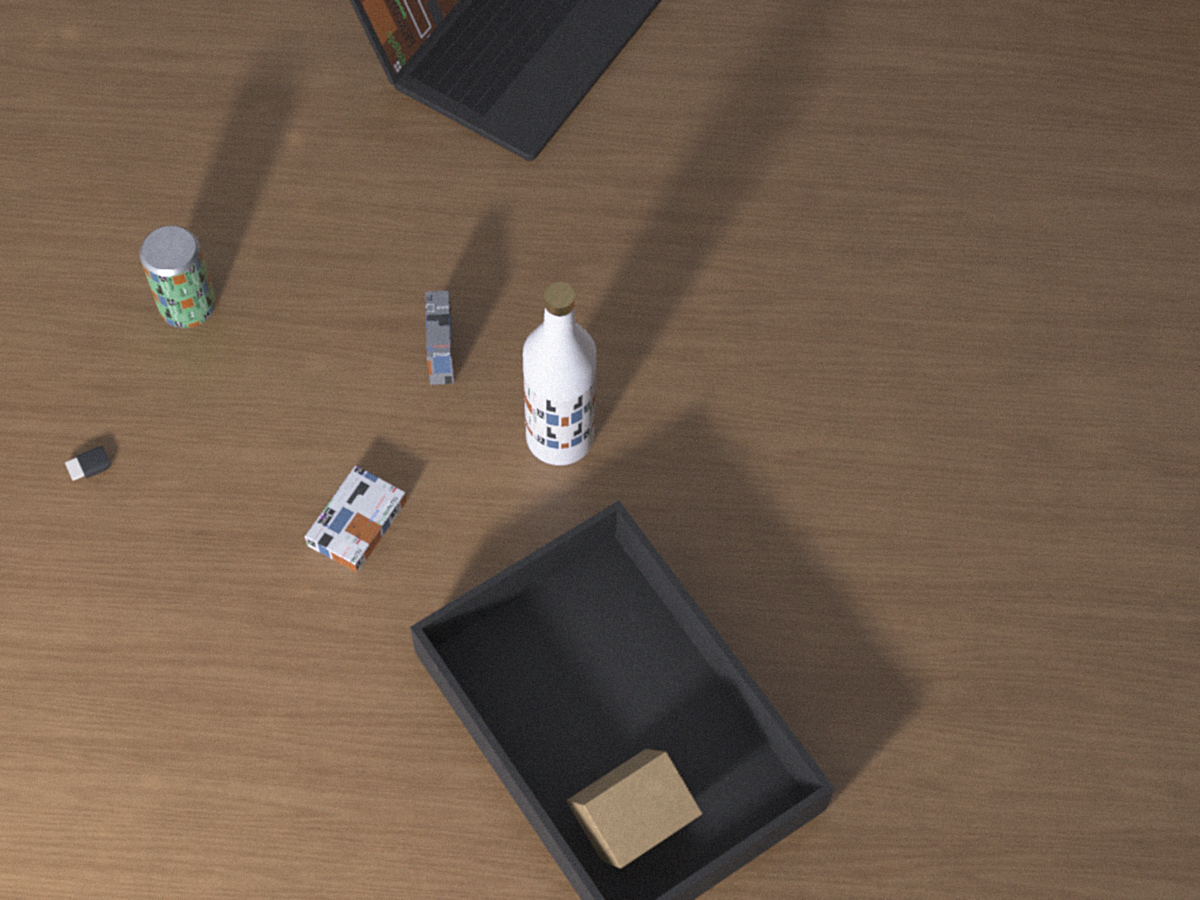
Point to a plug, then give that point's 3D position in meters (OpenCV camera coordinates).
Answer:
(89, 463), at (-0.562, 0.015, 2.163)

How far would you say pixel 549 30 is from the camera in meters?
2.444

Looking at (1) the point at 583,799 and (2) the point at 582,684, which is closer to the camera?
(1) the point at 583,799

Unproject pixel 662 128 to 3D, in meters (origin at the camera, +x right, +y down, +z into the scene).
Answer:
(0.076, -0.392, 2.396)

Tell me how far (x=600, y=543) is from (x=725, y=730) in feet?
0.807

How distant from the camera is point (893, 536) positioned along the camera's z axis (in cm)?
215.4

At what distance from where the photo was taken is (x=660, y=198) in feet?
7.708

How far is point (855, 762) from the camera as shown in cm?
203.7

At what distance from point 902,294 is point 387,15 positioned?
70.0 cm

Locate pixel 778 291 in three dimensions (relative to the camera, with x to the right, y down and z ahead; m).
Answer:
(0.208, -0.185, 2.293)

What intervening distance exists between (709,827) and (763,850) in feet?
0.196

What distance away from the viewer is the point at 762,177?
93.13 inches

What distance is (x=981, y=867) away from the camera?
198.9cm

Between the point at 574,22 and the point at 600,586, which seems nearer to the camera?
the point at 600,586

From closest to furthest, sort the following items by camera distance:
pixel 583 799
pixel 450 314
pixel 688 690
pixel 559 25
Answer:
pixel 583 799, pixel 688 690, pixel 450 314, pixel 559 25

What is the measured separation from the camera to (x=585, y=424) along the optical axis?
212.6cm

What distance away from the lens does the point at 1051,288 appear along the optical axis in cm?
230.1

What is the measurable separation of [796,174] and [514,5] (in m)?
0.421
